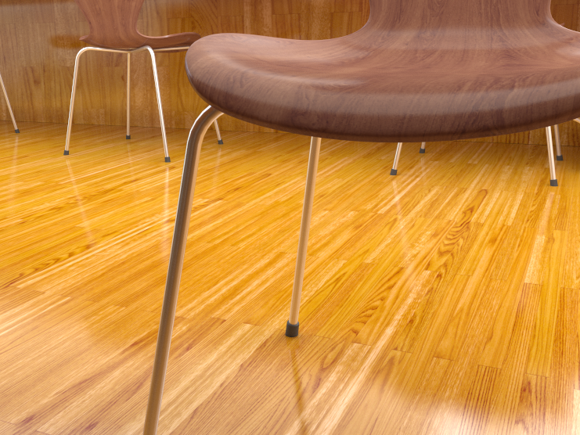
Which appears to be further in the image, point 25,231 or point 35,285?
point 25,231

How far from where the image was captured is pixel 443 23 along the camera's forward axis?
0.73 m

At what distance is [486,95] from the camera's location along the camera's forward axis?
46 centimetres

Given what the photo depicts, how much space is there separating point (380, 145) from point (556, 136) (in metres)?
0.57

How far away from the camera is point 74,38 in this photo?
2987mm

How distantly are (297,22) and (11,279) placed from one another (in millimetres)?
1729

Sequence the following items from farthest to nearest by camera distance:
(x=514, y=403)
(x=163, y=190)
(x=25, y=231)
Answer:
(x=163, y=190), (x=25, y=231), (x=514, y=403)

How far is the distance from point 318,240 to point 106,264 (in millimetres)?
407

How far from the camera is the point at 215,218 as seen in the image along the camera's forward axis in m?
1.52

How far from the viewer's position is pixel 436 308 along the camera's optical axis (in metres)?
1.03

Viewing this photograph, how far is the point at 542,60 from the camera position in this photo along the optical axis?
65 centimetres

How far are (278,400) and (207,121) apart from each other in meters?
0.37

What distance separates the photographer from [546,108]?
43 cm

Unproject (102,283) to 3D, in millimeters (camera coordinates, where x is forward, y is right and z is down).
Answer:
(1136, -311, 110)

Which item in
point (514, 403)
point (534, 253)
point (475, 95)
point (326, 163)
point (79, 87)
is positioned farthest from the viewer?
point (79, 87)

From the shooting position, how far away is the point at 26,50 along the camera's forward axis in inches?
122

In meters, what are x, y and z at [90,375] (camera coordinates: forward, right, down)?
(0.84, -0.24, 0.19)

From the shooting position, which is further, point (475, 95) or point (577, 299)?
point (577, 299)

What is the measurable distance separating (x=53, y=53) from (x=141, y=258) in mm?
2123

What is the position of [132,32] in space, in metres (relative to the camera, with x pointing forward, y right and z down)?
(2.14, -0.49, -0.58)

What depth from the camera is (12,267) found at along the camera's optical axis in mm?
1217

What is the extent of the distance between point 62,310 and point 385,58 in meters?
0.62

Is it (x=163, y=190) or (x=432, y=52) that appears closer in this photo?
(x=432, y=52)
